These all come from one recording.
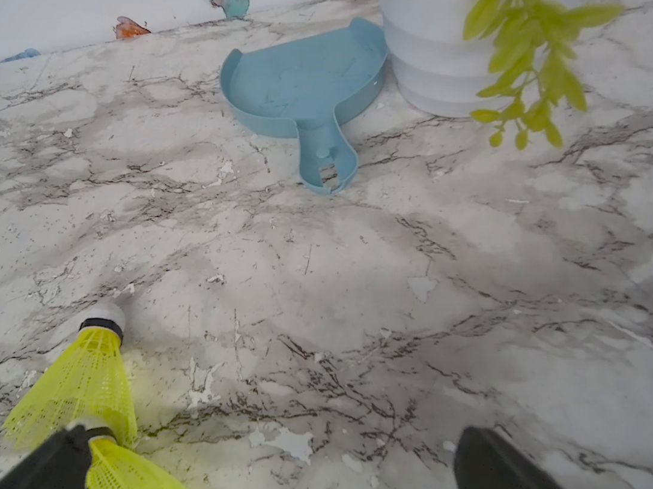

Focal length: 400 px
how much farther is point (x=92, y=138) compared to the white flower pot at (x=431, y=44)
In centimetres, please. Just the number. 8.3
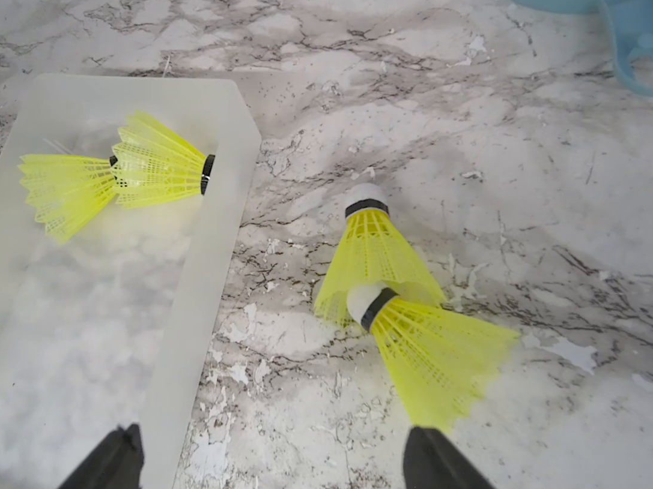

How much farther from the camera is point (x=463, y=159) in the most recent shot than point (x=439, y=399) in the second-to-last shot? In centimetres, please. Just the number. 5.3
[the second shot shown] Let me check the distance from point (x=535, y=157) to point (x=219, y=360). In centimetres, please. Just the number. 22.2
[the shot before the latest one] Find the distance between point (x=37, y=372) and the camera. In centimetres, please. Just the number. 22.9
